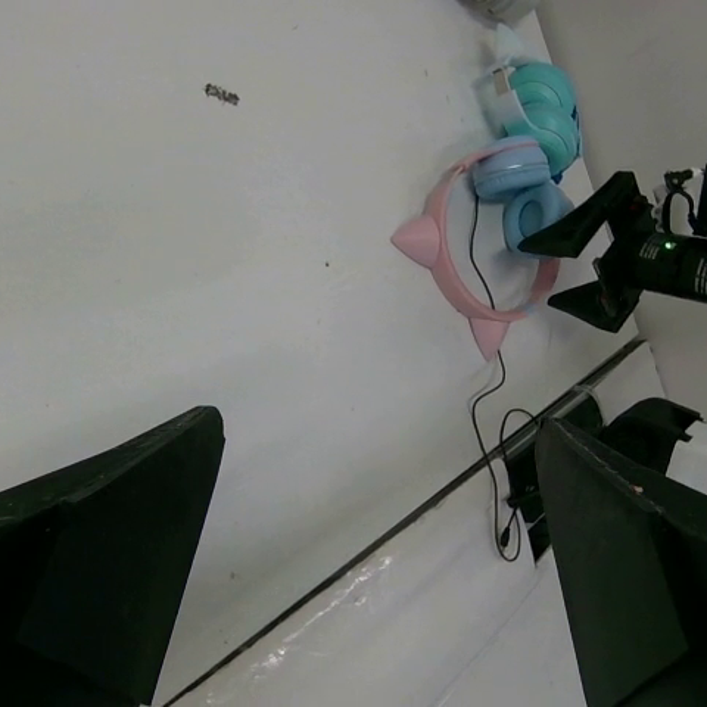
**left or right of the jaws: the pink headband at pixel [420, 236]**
Right

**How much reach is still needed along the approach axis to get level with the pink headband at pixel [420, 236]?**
37.1 cm

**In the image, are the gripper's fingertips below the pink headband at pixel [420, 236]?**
Yes

